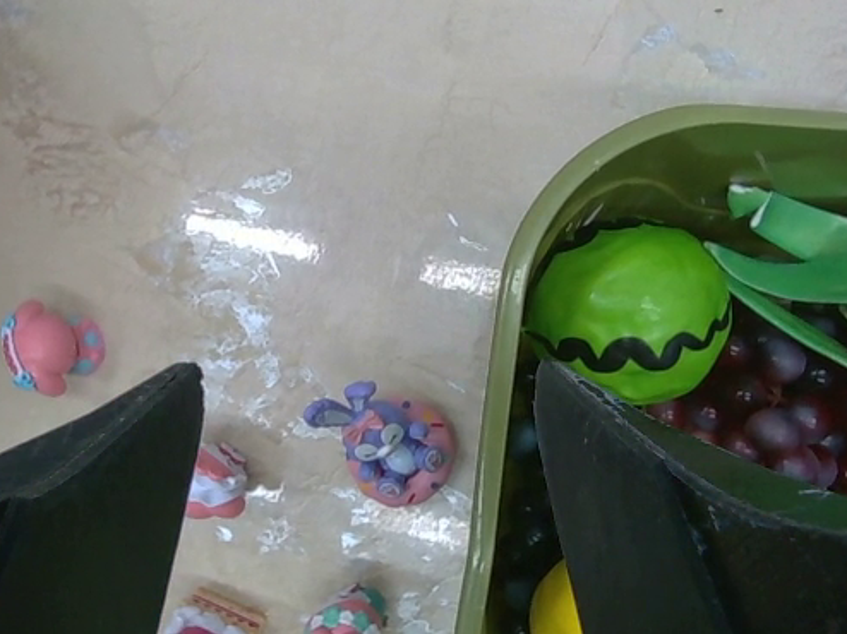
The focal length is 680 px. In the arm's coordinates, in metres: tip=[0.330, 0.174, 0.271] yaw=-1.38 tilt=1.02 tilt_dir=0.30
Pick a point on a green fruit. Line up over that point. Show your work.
Green fruit: at (630, 305)
Where the gripper would land: (443, 383)
Offset right in the picture ≈ 0.081 m
Offset up in the picture ≈ 0.028 m
Picture right, in the arm's axes = (cos(yaw), sin(yaw)) = (cos(-1.38), sin(-1.38)) = (0.190, -0.982)
Picture up, in the arm's axes = (-sin(yaw), cos(yaw)) = (0.982, 0.190)
Move = offset right * picture right + offset up * picture up = 0.081 * (0.190, -0.982) + 0.028 * (0.982, 0.190) = (0.043, -0.074) m
New position = tip + move = (0.330, 0.174) + (0.043, -0.074) = (0.373, 0.100) m
Distance to move = sqrt(0.043^2 + (-0.074)^2) = 0.086 m
Already lined up (within 0.02 m)? 0.086 >= 0.02, so no
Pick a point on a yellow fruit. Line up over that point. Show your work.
Yellow fruit: at (554, 619)
Where the gripper would land: (443, 383)
Offset right in the picture ≈ 0.051 m
Offset up in the picture ≈ -0.098 m
Picture right, in the arm's axes = (cos(yaw), sin(yaw)) = (cos(-1.38), sin(-1.38)) = (0.190, -0.982)
Picture up, in the arm's axes = (-sin(yaw), cos(yaw)) = (0.982, 0.190)
Move = offset right * picture right + offset up * picture up = 0.051 * (0.190, -0.982) + (-0.098) * (0.982, 0.190) = (-0.087, -0.069) m
New position = tip + move = (0.330, 0.174) + (-0.087, -0.069) = (0.243, 0.105) m
Distance to move = sqrt((-0.087)^2 + (-0.069)^2) = 0.111 m
Already lined up (within 0.02 m)? 0.111 >= 0.02, so no
